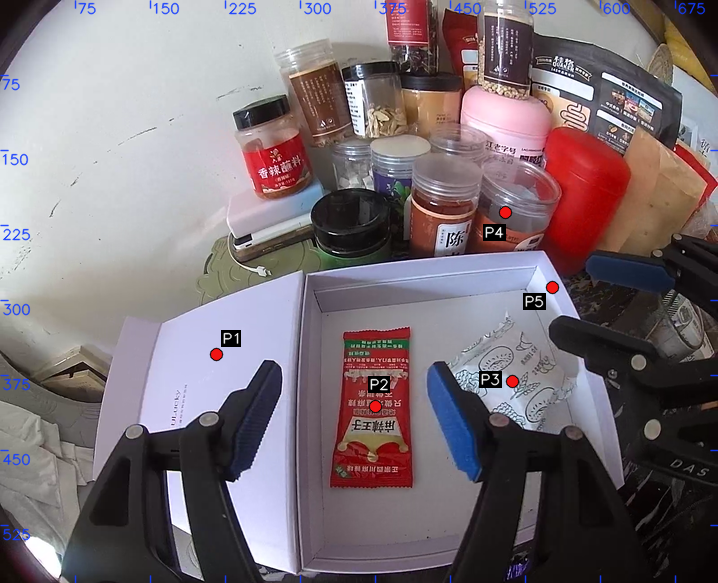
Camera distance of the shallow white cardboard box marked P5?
20.7 cm.
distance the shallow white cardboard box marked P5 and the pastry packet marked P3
10.9 cm.
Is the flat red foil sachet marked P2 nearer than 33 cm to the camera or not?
Yes.
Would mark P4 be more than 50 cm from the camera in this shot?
No.
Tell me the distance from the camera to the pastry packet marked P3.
16.0 cm.
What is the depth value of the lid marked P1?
21.3 cm.
